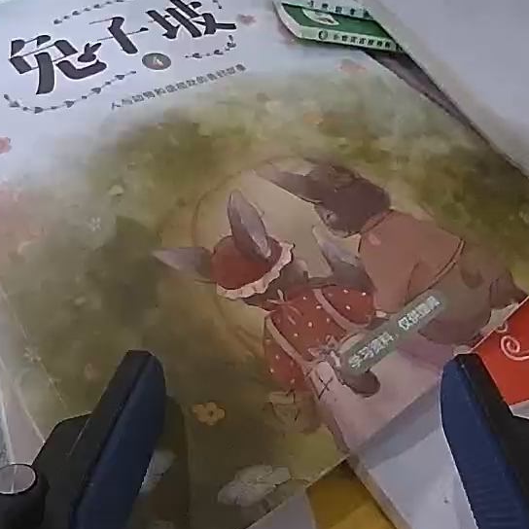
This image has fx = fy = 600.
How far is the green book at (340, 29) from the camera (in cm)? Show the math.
Physical size ≈ 4.6 cm
Opposite edges: (280, 18), (393, 40)
Apparent size = √((393 − 280)² + (40 − 18)²) = 115 px
Depth = focal length × physical size / apparent size = 600 × 4.6 / 115 = 24.0 cm
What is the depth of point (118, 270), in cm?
14.2
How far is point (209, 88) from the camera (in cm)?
19.7
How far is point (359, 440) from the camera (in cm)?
12.6
